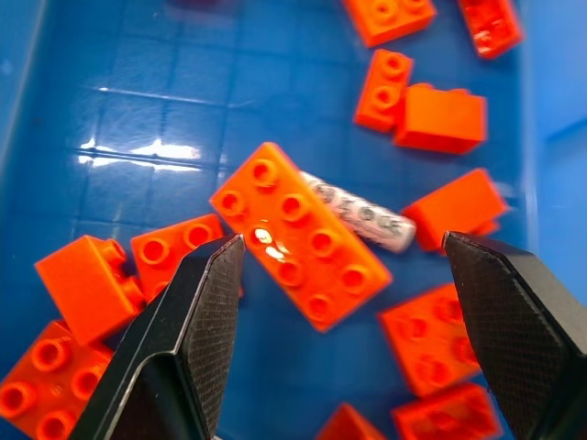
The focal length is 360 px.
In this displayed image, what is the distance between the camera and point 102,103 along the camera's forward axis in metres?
0.141

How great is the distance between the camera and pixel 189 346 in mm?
61

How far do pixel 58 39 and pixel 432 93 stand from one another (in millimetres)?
150

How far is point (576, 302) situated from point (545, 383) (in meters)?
0.015

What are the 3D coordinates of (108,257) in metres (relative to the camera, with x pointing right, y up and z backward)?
(-0.058, -0.012, -0.117)

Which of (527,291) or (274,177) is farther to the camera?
(274,177)

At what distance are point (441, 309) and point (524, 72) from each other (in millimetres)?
112

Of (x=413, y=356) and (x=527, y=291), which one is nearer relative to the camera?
(x=527, y=291)

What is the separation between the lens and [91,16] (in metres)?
0.147

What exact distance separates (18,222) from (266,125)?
9.8 centimetres

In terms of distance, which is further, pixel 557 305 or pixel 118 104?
pixel 118 104

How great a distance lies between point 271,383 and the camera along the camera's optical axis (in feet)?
0.403

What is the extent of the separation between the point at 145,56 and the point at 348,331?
0.134 meters

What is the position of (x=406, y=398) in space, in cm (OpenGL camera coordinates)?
(4.1, -6.3, -12.6)

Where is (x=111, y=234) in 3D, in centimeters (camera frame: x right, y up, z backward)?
(-6.5, -0.5, -13.1)

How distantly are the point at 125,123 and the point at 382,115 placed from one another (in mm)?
101

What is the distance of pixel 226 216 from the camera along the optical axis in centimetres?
12.4

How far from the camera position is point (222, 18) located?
0.153m

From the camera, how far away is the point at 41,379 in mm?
108

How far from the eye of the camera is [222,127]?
0.144 m

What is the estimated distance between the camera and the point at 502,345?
0.074 meters
